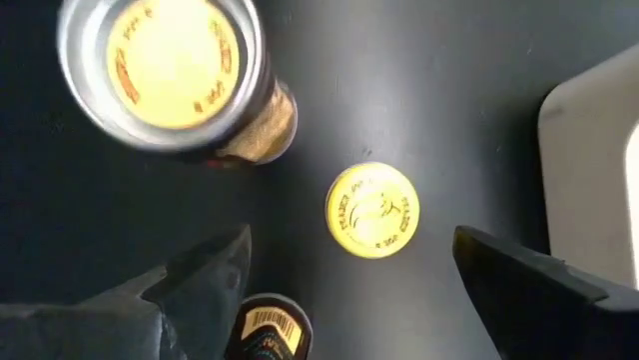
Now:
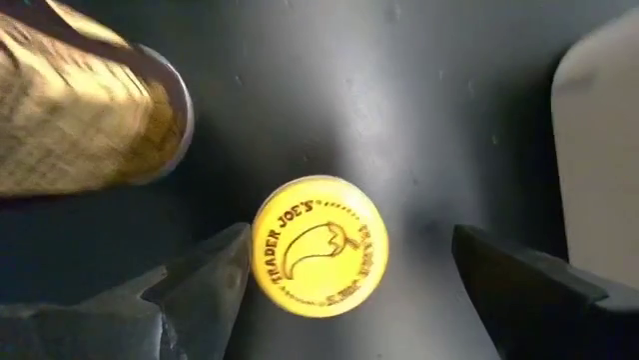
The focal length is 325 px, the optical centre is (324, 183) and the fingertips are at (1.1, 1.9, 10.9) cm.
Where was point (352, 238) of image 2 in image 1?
[396, 205]
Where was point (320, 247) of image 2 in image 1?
[374, 209]
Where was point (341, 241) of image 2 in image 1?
[388, 207]
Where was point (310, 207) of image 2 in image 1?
[368, 182]
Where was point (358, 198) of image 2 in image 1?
[401, 179]
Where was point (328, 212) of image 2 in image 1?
[381, 186]
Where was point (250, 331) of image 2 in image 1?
[316, 267]
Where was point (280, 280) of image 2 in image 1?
[346, 228]
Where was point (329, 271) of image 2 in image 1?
[379, 226]
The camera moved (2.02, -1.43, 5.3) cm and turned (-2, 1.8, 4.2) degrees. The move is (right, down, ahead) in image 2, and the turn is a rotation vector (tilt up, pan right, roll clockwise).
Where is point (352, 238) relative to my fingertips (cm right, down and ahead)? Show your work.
Same point in image 1: (396, 205)
Lens distortion: small
Without the rotation = (396, 205) rotated by (2, -1.8, -4.2) degrees = (386, 189)
Shift in y = 189 - 238 = -49 px
Pixels from centre = 189 - 183 = 6 px
Depth = (focal length * move down - pixels from centre * move ahead) / shift = (325 * (-1.43) - 6 * 5.3) / (-49) = (-464.75 - 31.8) / (-49) = -496.55 / (-49) = 10.1 cm
Right of the camera = (x - centre x) * depth / focal length = (352 - 324) * 10.1 / 325 = 0.9 cm
Down from the camera = (y - centre y) * depth / focal length = (238 - 183) * 10.1 / 325 = 1.7 cm
Offset = (right, down, depth) - fingertips = (0.9, 1.7, 10.1) - (1.1, 1.9, 10.9) = (-0.2, -0.2, -0.8) cm
Between the fingers? yes
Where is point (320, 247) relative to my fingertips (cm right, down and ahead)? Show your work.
Same point in image 1: (374, 209)
Lens distortion: small
Without the rotation = (374, 209) rotated by (2, -1.8, -4.2) degrees = (365, 194)
Shift in y = 194 - 247 = -53 px
Pixels from centre = 194 - 183 = 11 px
Depth = (focal length * move down - pixels from centre * move ahead) / shift = (325 * (-1.43) - 11 * 5.3) / (-53) = (-464.75 - 58.3) / (-53) = -523.05 / (-53) = 9.9 cm
Right of the camera = (x - centre x) * depth / focal length = (320 - 324) * 9.9 / 325 = -0.1 cm
Down from the camera = (y - centre y) * depth / focal length = (247 - 183) * 9.9 / 325 = 1.9 cm
Offset = (right, down, depth) - fingertips = (-0.1, 1.9, 9.9) - (1.1, 1.9, 10.9) = (-1.2, 0.0, -1.0) cm
Between the fingers? yes
